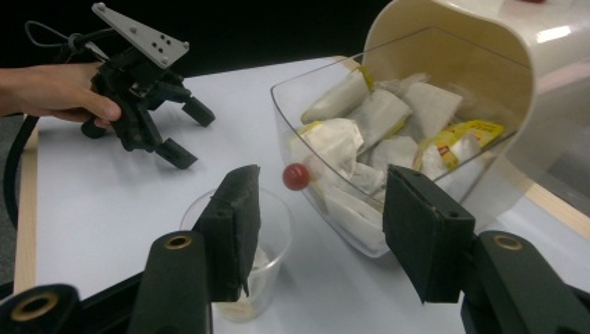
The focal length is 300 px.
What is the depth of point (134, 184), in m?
0.323
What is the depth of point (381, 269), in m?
0.279
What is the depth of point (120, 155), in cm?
35.3
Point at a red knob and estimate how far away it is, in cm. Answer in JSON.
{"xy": [297, 176], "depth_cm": 18.4}
